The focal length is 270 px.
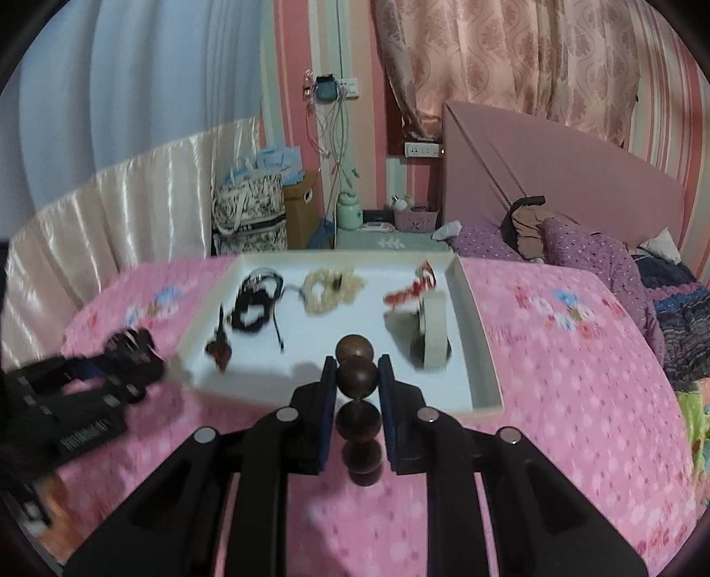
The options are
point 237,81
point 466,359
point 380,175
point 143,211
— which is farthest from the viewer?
point 380,175

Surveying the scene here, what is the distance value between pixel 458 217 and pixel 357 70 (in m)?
0.753

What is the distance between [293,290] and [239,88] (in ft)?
3.310

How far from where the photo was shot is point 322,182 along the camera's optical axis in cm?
117.3

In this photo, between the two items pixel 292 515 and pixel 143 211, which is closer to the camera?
pixel 292 515

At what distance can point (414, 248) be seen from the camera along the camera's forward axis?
3.411 ft

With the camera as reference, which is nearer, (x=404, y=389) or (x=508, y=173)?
(x=404, y=389)

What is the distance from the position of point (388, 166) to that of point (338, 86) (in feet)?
1.380

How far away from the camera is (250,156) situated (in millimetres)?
1075

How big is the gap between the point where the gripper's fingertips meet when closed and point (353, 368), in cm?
1.8

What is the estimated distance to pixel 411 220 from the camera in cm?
112.9

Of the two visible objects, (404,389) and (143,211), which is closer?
(404,389)

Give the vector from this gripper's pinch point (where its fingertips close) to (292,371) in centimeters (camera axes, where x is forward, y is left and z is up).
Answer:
(14.6, 6.7, -4.8)

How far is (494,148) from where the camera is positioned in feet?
2.946

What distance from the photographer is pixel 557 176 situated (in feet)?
2.957

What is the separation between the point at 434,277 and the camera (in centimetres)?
36.2

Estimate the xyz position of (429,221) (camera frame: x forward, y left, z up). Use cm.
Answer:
(111.7, -31.8, 29.8)

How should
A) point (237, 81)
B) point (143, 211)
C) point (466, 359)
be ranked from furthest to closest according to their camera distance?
point (237, 81), point (143, 211), point (466, 359)

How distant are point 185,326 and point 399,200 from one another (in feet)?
3.270

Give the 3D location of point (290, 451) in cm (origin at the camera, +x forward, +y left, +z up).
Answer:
(6.3, 1.8, -4.3)

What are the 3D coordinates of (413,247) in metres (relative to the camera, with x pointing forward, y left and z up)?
(1.046, -0.228, 0.173)

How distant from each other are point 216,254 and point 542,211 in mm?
1313

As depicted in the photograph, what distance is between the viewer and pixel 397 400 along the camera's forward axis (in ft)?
0.277

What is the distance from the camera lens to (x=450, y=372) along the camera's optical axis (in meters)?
0.262

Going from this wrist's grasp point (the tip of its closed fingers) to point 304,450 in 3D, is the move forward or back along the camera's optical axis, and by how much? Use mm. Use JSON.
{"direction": "back", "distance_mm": 65}

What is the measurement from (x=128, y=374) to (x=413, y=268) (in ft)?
1.189

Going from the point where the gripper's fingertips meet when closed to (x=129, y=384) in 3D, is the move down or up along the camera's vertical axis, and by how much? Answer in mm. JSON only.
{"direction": "down", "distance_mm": 22}
